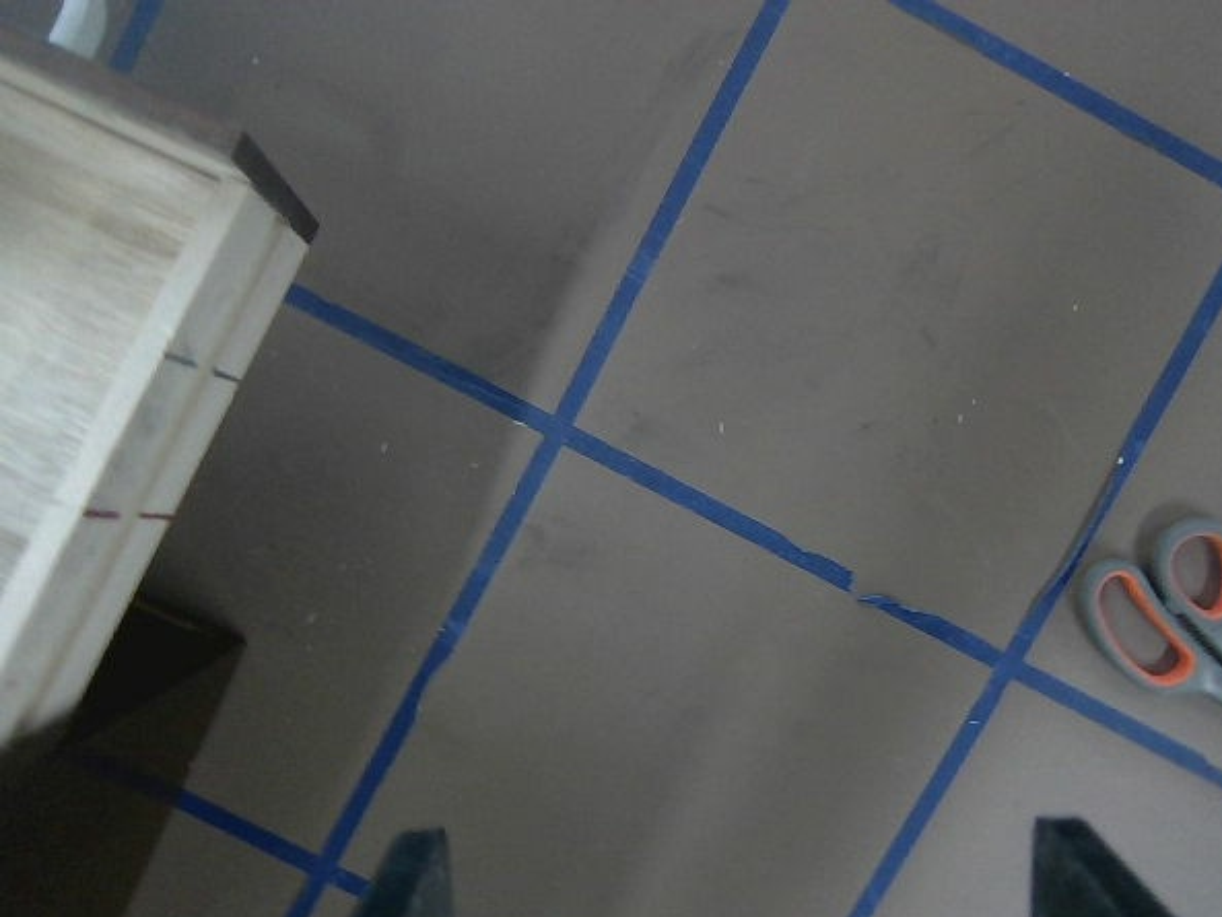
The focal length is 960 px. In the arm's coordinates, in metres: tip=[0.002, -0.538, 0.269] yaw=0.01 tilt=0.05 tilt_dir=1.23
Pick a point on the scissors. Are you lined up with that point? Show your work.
Scissors: at (1210, 658)
Going straight down, the gripper lands at: (686, 589)
Offset right in the picture ≈ 0.240 m
Offset up in the picture ≈ -0.037 m
Picture right, in the arm's axes = (cos(yaw), sin(yaw)) = (cos(0.01), sin(0.01)) = (1.000, 0.010)
Picture up, in the arm's axes = (-sin(yaw), cos(yaw)) = (-0.010, 1.000)
Move = offset right * picture right + offset up * picture up = 0.240 * (1.000, 0.010) + (-0.037) * (-0.010, 1.000) = (0.240, -0.035) m
Target = tip + move = (0.002, -0.538) + (0.240, -0.035) = (0.242, -0.573) m
Length of the move = sqrt(0.240^2 + (-0.035)^2) = 0.243 m
Lined up (within 0.02 m)? 0.243 >= 0.02, so no
